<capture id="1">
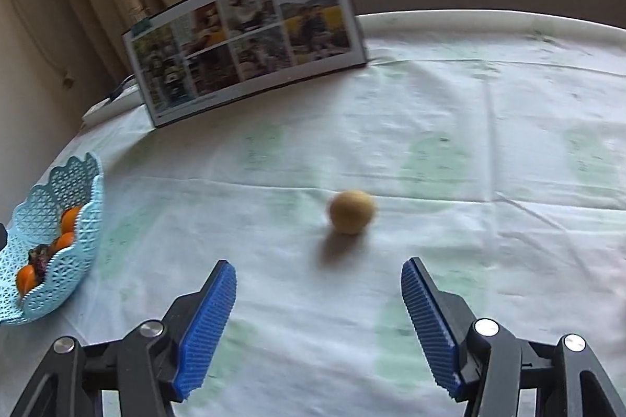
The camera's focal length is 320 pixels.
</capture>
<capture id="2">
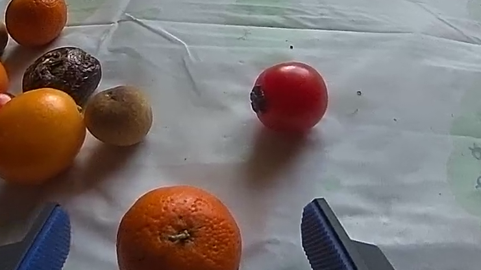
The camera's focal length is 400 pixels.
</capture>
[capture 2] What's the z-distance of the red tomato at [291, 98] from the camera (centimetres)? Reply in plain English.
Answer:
The red tomato at [291, 98] lies at roughly 14.2 cm from the camera.
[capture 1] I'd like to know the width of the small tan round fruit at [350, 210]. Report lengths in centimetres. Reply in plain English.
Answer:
In reality, the small tan round fruit at [350, 210] is 2.8 cm wide.
